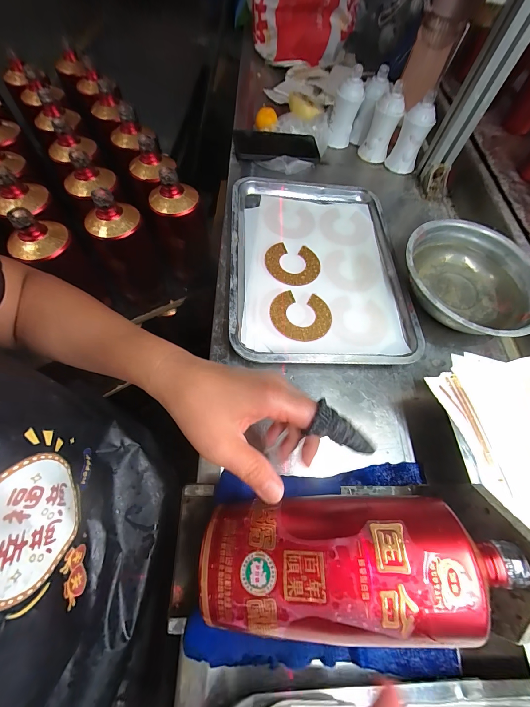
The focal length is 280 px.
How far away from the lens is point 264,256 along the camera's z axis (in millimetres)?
430

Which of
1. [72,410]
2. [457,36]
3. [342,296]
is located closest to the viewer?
[72,410]

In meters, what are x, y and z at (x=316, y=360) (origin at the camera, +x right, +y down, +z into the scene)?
(0.063, 0.009, 0.344)

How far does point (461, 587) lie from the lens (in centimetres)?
15.8

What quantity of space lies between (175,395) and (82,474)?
13.3 centimetres

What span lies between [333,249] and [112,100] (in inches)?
20.19

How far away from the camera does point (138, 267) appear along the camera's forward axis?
45.6 cm

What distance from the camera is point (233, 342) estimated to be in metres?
0.34

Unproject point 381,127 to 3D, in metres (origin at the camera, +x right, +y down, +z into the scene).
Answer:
(0.230, -0.447, 0.561)

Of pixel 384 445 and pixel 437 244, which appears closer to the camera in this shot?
pixel 384 445

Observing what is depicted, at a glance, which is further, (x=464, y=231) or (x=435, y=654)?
(x=464, y=231)

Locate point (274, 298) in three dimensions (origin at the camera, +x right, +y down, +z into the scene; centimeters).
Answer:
(1.4, -7.7, 39.7)

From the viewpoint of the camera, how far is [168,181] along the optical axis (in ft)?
1.34

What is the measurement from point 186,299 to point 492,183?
0.63 metres

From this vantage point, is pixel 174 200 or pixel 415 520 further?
pixel 174 200

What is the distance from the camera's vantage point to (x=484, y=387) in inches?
12.29

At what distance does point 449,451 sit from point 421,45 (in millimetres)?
701

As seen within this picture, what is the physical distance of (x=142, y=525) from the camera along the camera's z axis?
0.28 metres

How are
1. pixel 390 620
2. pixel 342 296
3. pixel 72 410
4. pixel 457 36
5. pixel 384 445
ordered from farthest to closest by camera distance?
pixel 457 36
pixel 342 296
pixel 384 445
pixel 72 410
pixel 390 620

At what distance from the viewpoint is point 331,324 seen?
15.35 inches

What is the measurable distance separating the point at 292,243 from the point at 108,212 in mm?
268

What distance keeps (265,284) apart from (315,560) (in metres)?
0.32

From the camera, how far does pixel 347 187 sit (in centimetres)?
51.5
